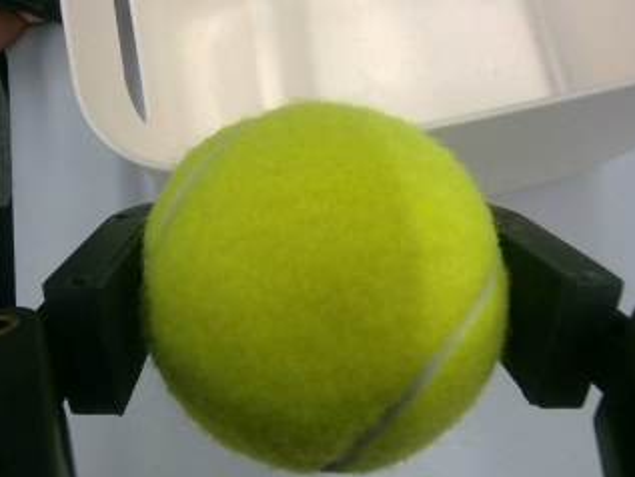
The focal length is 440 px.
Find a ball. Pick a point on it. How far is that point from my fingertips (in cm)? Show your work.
Where the fingertips would meet: pixel (314, 265), depth ~ 11.2 cm
Ball: pixel (323, 287), depth ~ 6.5 cm
Forward = object depth - fingertip depth = 6.5 - 11.2 = -4.7 cm
Right of the fingertips ~ -0.2 cm
Down from the fingertips ~ 0.1 cm
Total distance = sqrt(forward**2 + right**2 + down**2) = sqrt((-4.7)**2 + (-0.2)**2 + 0.1**2) = 4.7 cm
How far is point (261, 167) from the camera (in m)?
0.07
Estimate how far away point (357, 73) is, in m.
0.27
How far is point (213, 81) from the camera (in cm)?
27.7
